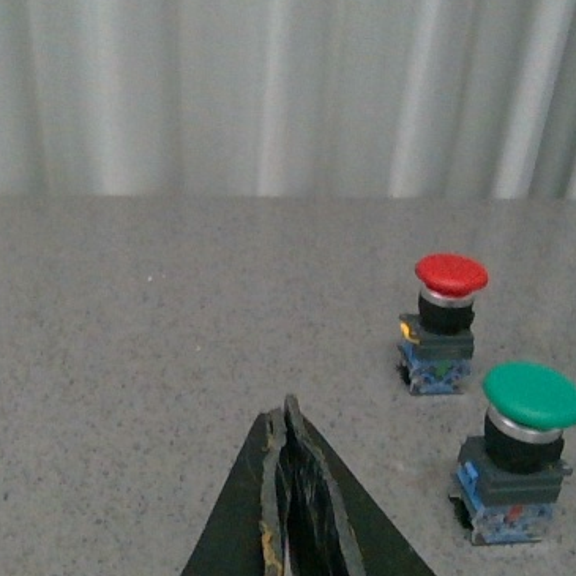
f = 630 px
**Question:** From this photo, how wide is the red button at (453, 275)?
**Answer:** approximately 35 millimetres

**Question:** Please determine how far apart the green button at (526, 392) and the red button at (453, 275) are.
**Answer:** approximately 100 millimetres

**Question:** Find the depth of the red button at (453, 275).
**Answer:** approximately 336 millimetres

